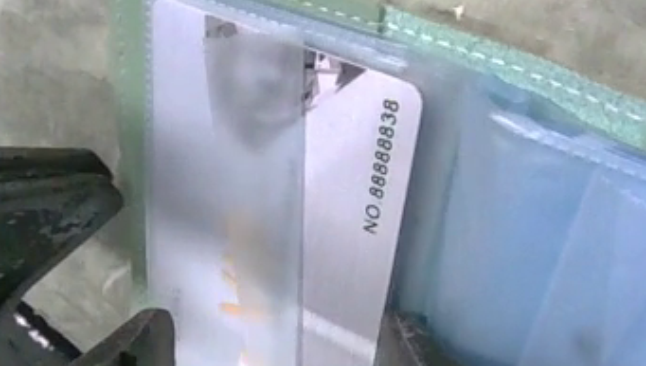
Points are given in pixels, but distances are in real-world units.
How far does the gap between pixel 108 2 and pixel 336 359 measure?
0.284ft

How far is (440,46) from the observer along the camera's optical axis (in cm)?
12.6

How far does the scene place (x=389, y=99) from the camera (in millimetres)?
129

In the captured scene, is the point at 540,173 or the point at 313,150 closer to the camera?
the point at 540,173

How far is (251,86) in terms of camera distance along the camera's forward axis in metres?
0.146

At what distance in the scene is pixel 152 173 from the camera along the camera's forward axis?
172 mm

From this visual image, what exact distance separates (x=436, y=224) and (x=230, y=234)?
0.046 meters

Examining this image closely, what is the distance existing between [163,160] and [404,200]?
2.21 inches

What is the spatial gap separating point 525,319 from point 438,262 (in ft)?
0.057

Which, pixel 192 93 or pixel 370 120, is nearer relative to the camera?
pixel 370 120

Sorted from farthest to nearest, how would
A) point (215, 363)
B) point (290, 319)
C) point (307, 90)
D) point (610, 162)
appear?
point (215, 363) > point (290, 319) > point (307, 90) > point (610, 162)

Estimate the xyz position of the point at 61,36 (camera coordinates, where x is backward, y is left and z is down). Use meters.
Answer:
(-0.186, 0.059, -0.033)

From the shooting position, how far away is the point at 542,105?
119 mm

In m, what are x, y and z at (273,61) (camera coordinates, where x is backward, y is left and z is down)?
(-0.141, 0.008, -0.020)

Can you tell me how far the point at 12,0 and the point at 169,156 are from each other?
62 millimetres

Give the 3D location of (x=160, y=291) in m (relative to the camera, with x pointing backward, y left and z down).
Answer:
(-0.187, 0.037, 0.025)

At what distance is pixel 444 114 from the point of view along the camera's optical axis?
5.07 inches

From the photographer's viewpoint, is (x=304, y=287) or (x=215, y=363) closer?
(x=304, y=287)

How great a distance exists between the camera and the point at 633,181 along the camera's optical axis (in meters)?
0.113

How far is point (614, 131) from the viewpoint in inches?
4.49

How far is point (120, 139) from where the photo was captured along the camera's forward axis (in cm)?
18.4

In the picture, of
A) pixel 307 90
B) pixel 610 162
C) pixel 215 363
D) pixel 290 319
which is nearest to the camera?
pixel 610 162

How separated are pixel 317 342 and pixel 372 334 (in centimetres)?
1.5
